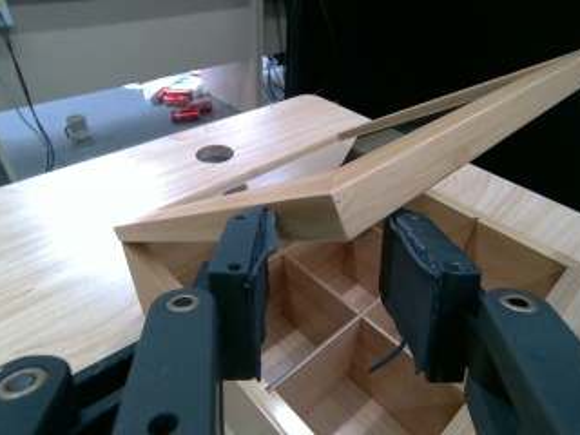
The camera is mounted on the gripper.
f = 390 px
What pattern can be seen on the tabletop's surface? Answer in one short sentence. The tabletop has a light wood-grain pattern.
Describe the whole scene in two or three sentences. Two dark gripper fingers are spread apart in front of a wooden box with divided compartments, and a tilted wooden frame or lid lies across its top. The box is on a light wooden table with a round hole in it. In the background there are several red items and a mug on a grey surface.
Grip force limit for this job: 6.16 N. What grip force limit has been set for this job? 6.16 N
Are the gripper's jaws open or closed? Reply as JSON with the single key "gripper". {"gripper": "open"}
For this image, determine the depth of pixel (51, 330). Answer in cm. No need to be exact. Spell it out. thirty centimetres
